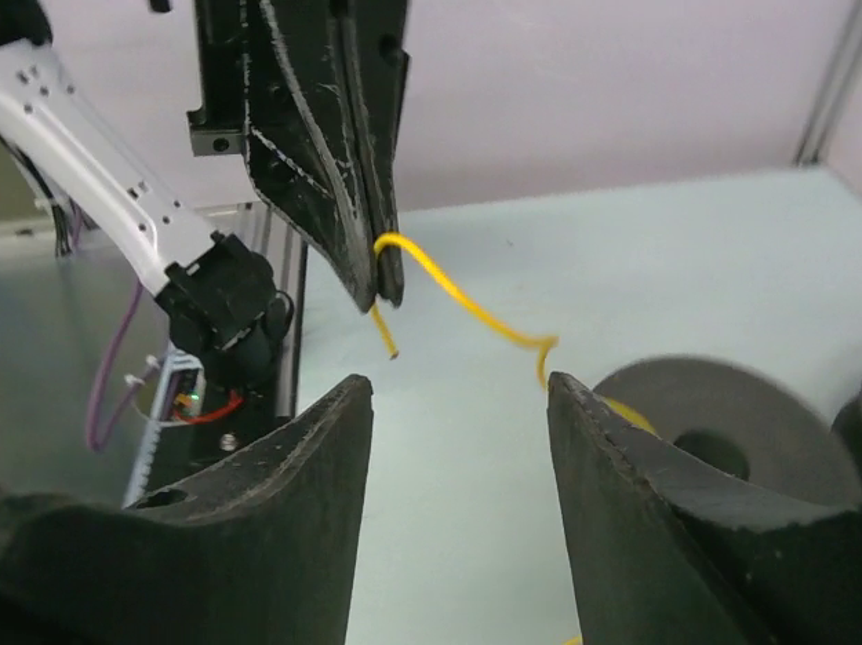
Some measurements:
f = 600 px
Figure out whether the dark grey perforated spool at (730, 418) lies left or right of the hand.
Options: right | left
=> right
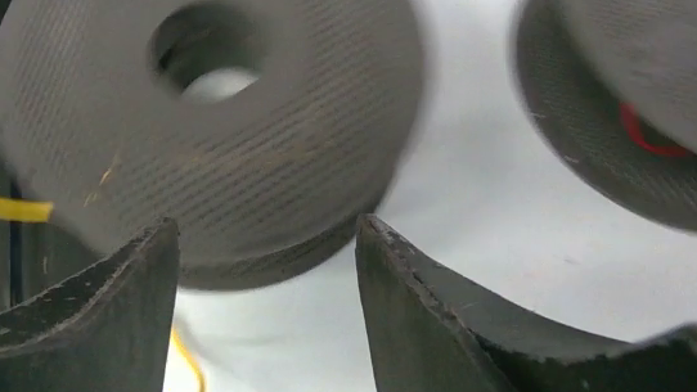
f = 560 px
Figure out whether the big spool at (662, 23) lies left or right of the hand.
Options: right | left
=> right
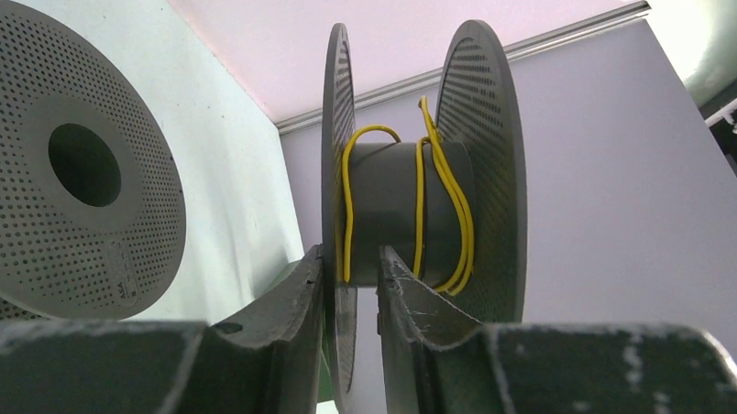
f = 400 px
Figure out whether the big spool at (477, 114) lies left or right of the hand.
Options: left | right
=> right
